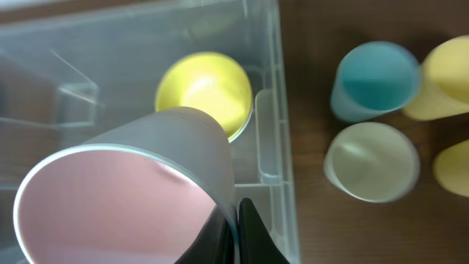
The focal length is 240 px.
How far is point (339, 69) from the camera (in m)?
0.250
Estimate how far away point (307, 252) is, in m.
0.293
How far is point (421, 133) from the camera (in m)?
0.300
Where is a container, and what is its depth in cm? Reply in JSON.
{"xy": [93, 57], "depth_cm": 32.4}
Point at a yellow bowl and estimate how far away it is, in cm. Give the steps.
Pixel: (204, 84)
Edge pixels: (166, 73), (251, 108)
Apparent size = √((251 − 166)² + (108 − 73)²) = 92 px
True size ≈ 11.6 cm
Distance from the camera = focal length × true size / apparent size = 240 × 11.6 / 92 = 30.3 cm
